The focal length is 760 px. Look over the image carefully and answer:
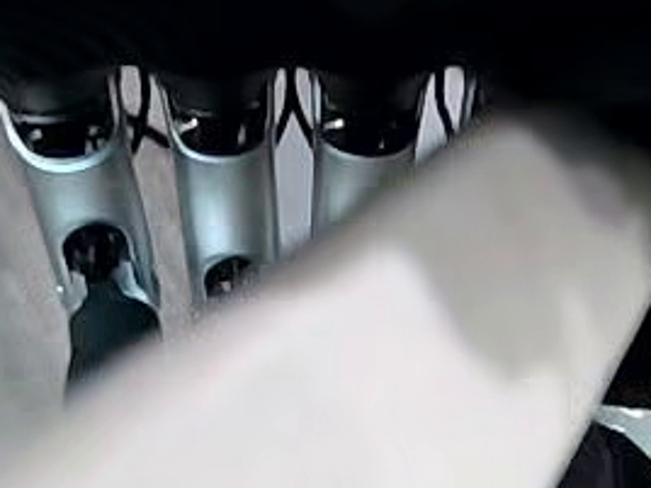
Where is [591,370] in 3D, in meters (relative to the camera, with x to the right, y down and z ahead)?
(0.023, 0.011, 0.066)

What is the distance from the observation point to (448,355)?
0.06 metres

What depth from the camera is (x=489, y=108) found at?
7.3 centimetres

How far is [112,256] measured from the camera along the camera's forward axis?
0.12m

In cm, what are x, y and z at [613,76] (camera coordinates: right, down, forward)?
(2.4, -1.3, 6.6)

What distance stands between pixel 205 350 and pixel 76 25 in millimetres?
42

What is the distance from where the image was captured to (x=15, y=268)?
4.556ft

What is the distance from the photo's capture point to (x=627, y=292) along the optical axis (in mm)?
69

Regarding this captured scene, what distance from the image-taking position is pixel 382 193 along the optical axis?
0.06 metres

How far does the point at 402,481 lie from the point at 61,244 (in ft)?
0.25

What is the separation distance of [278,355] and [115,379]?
11 millimetres

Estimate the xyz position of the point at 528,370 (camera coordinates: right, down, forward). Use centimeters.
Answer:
(1.7, 1.1, 6.3)

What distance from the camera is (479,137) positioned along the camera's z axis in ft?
0.23

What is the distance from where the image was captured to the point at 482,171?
6.5cm

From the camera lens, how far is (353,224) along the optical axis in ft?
0.20
